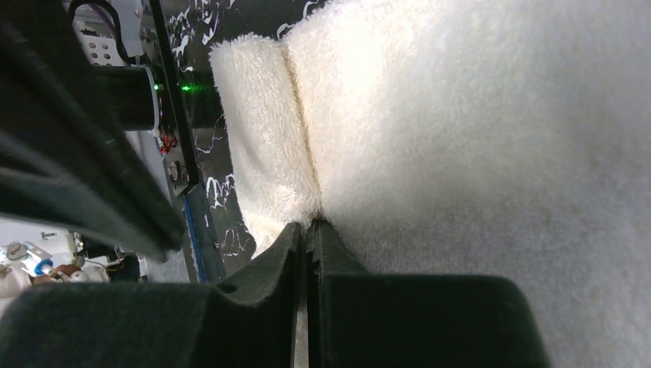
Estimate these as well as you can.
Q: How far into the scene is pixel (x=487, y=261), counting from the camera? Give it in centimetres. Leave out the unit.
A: 9.0
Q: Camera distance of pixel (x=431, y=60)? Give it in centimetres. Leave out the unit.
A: 9.6
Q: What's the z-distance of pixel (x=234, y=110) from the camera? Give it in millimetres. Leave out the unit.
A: 138
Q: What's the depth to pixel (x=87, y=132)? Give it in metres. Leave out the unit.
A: 0.088
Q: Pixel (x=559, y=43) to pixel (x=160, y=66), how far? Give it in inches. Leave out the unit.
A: 13.5
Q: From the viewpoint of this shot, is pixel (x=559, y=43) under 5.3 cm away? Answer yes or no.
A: no
